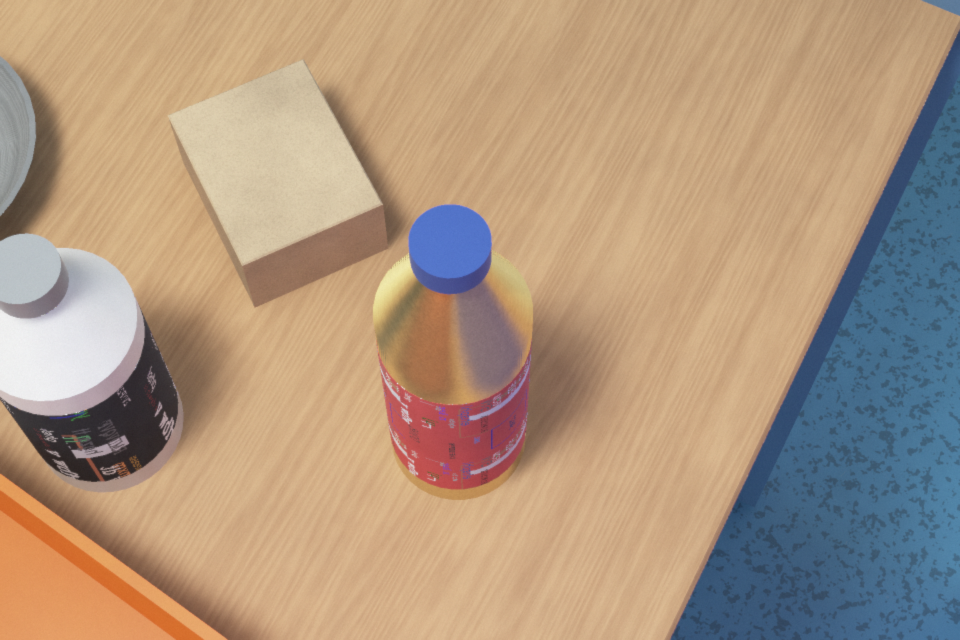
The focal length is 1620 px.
What depth would a depth sensor at the camera report for the surface at column 532, row 390 (inches)? -> 30.3 in
Okay, the bottle @ column 83, row 367 versus the box @ column 280, row 182: which one's closer to the camera? -> The bottle
I'm trying to tell which is farther from the camera, the surface at column 793, row 563 or the surface at column 443, row 559. -> The surface at column 793, row 563
